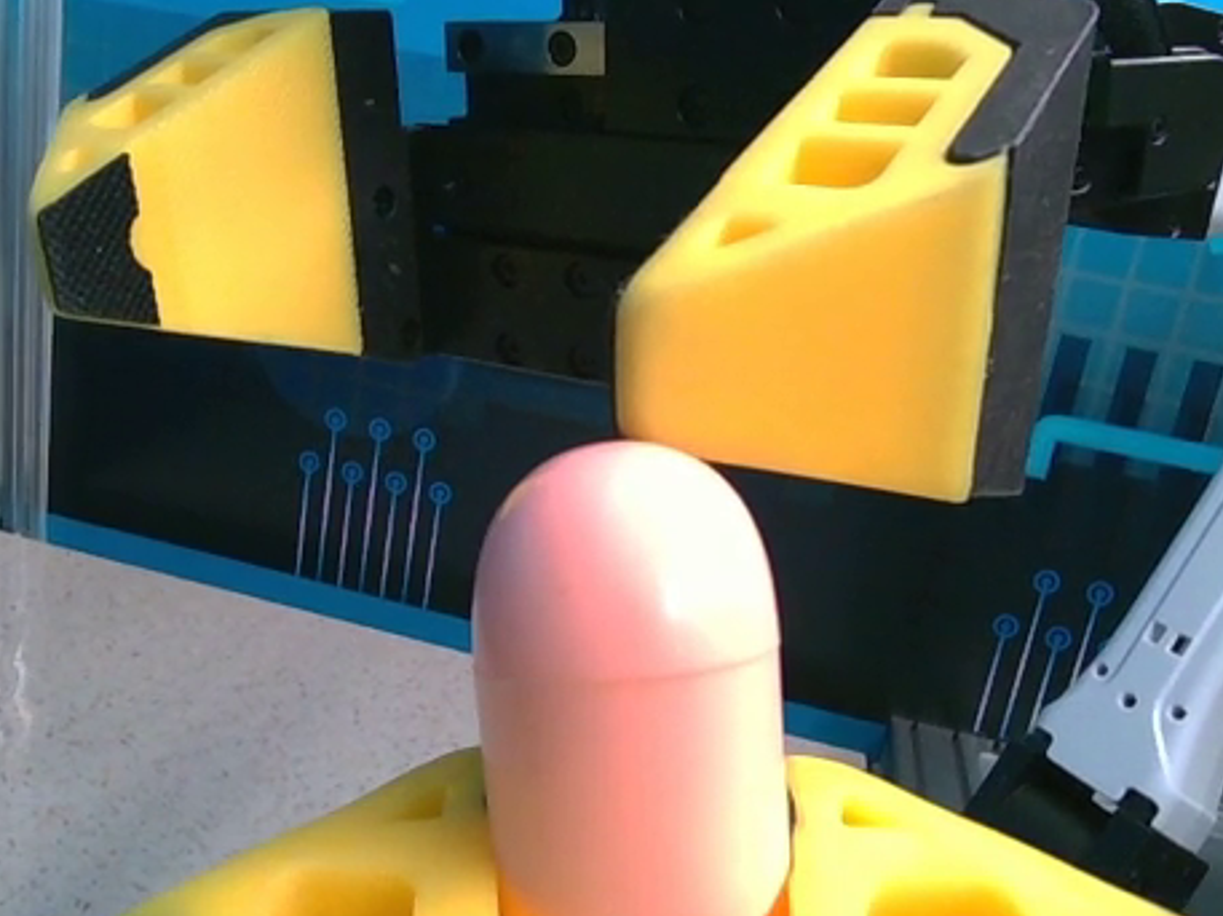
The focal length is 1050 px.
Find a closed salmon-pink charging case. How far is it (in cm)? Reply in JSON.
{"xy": [635, 737], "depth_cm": 6.3}
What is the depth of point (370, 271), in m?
0.181
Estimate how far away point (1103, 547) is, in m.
0.710
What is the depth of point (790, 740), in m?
0.711
